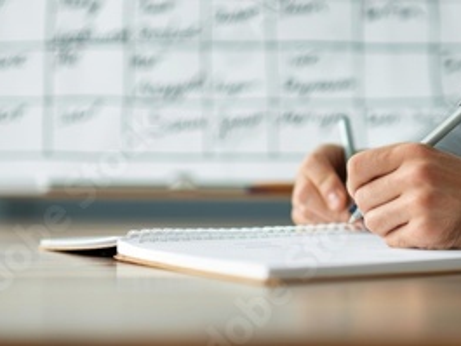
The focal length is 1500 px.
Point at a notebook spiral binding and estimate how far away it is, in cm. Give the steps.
Location: (235, 232)
Endpoints: (126, 237), (362, 228)
Span in the image = √((362 - 126)² + (237 - 228)²) = 236 px
Actual span ≈ 15.6 cm
Depth = focal length × actual span / span in the image = 1500 × 15.6 / 236 = 99.2 cm
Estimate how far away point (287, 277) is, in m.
0.790
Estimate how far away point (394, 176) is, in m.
0.938
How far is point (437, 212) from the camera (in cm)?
91.1
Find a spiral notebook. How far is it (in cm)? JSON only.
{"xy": [296, 251], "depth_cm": 88.3}
